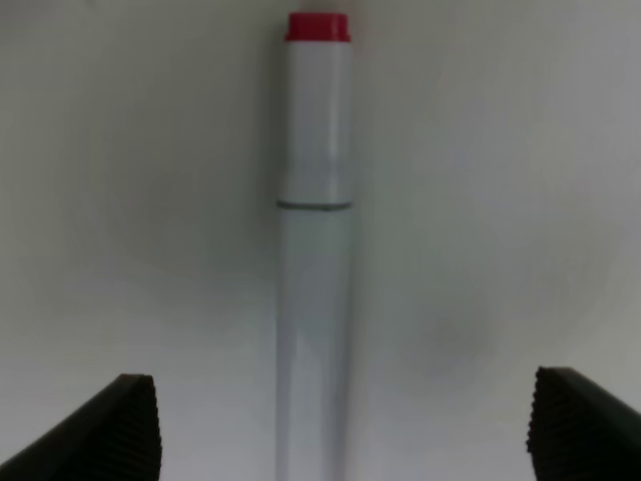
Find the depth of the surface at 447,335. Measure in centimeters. 13.8
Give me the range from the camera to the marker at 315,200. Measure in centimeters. 13.0
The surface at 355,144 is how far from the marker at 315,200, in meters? 0.014
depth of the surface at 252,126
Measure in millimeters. 128
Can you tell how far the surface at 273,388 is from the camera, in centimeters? 14.7
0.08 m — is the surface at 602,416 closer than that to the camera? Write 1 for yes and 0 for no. 0
